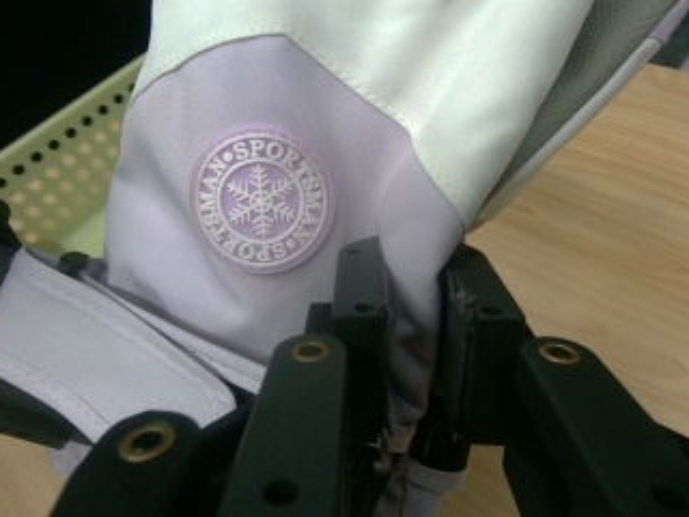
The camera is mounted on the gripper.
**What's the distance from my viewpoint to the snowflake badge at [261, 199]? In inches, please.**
3.9in

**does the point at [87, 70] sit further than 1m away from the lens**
No

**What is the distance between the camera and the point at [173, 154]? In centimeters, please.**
10.0cm

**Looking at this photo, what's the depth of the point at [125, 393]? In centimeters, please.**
10.3cm

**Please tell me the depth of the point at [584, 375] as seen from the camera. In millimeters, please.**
65mm

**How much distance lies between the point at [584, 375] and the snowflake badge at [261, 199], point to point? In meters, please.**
0.069m

